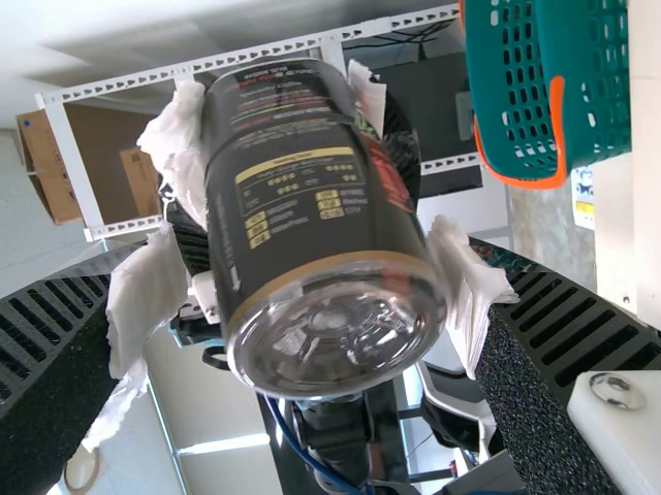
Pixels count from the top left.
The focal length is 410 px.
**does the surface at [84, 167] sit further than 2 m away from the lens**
No

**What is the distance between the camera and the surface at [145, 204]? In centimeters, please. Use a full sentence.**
The range from the camera to the surface at [145, 204] is 111.8 cm.

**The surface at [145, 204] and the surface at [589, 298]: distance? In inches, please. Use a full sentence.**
The vector from the surface at [145, 204] to the surface at [589, 298] has a length of 46.8 in.

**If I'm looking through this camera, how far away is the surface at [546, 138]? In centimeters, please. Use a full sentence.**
The camera sees the surface at [546, 138] at a depth of 67.5 cm.

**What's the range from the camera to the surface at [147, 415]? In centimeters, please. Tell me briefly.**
The depth of the surface at [147, 415] is 249.7 cm.

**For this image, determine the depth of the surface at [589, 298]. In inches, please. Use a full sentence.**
Relative to the camera, the surface at [589, 298] sits at a depth of 3.2 in.

